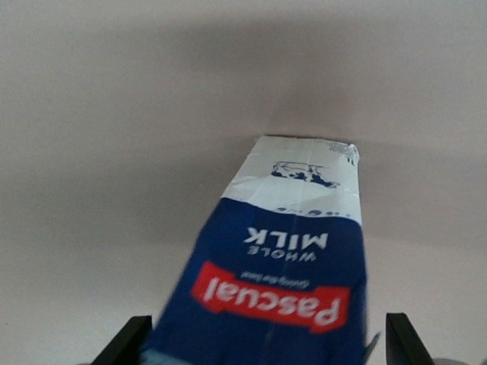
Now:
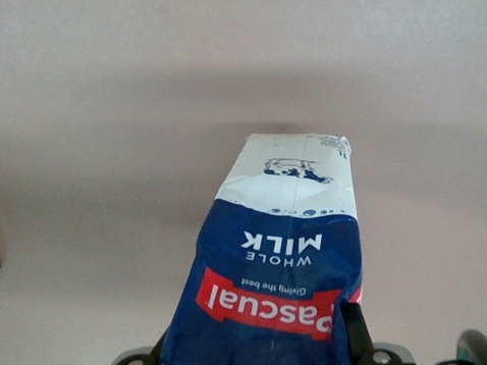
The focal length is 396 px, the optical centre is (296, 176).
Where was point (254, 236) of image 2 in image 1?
moved
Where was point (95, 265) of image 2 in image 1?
[11, 232]
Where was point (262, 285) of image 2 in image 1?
moved
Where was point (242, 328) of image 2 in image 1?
moved
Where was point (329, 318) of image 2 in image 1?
moved
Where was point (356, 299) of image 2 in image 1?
moved
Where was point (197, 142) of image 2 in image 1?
[121, 32]
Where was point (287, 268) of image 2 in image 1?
moved
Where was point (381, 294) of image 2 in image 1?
[421, 258]
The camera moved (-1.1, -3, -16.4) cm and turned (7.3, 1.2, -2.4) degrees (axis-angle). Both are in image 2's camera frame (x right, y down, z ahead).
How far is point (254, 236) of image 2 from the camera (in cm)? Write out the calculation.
Same point in image 1: it moved, so can't triangulate
Estimated depth ≈ 16.3 cm
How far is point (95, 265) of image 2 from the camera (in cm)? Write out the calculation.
Same point in image 1: (11, 232)
Lens distortion: small
With the camera's turn undone = (11, 232) rotated by (-7.3, -1.2, 2.4) degrees = (-12, 273)
Parallax in x = -12 - 95 = -107 px
Pixels from centre = -12 - 296 = -308 px
Depth = (focal length * move right - pixels from centre * move ahead) / parallax = (396 * (-1.1) - (-308) * (-16.4)) / (-107) = (-435.6 - 5051.2) / (-107) = -5486.8 / (-107) = 51.3 cm
